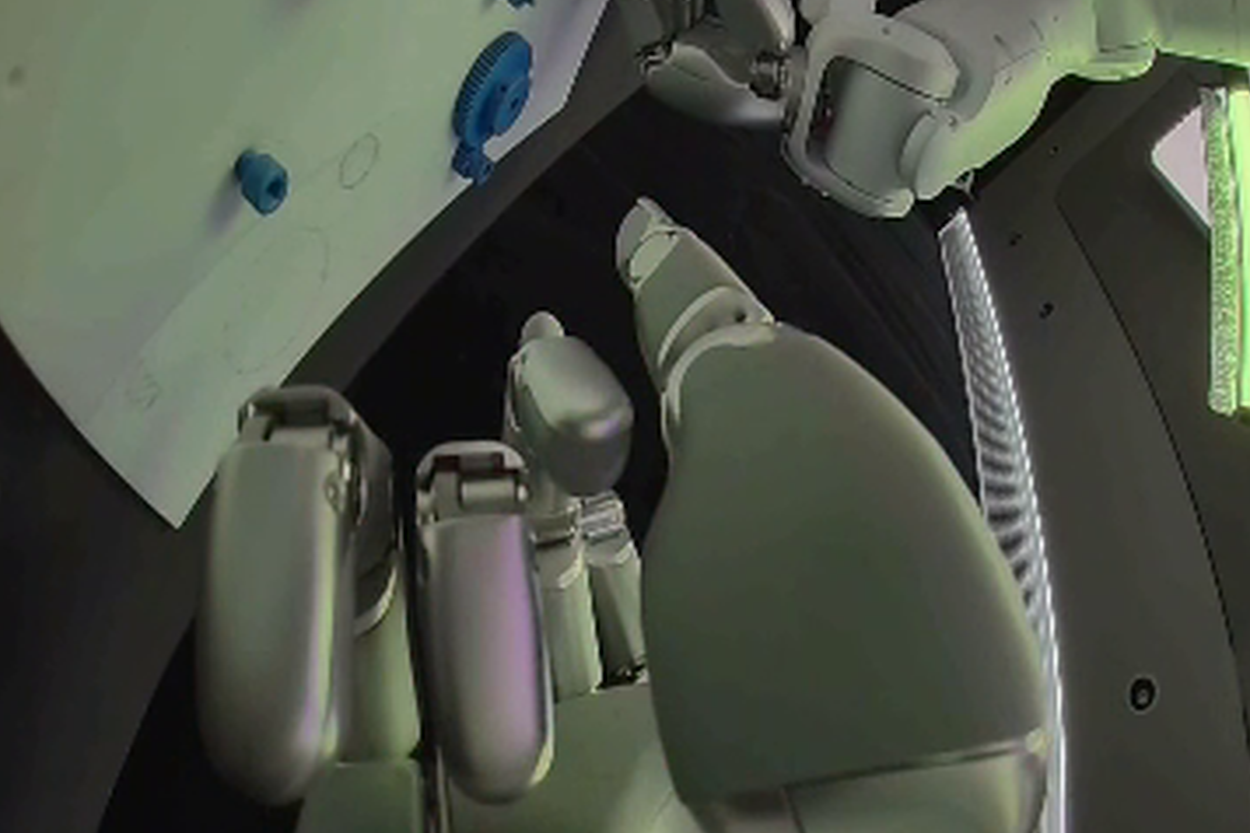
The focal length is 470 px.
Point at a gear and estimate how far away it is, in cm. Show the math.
Position in the image: (495, 99)
Edges: (470, 141), (520, 40)
Apparent span = √((520 − 470)² + (141 − 40)²) = 113 px
True span ≈ 5.4 cm
Depth = focal length × true span / apparent span = 470 × 5.4 / 113 = 22.5 cm
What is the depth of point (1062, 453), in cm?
137.0
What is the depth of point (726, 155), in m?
1.330
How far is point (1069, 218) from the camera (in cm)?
181.0
